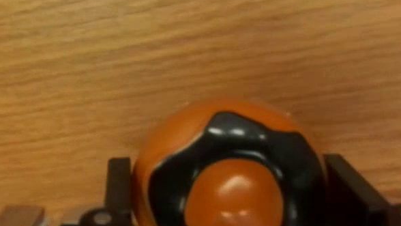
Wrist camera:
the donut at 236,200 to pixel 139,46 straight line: 0.070 metres.
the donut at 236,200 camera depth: 0.140 metres.
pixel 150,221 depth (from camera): 0.141 metres.
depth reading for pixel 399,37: 0.173 metres.
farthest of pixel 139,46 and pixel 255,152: Pixel 139,46.
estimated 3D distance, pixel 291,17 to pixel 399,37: 0.035 metres.
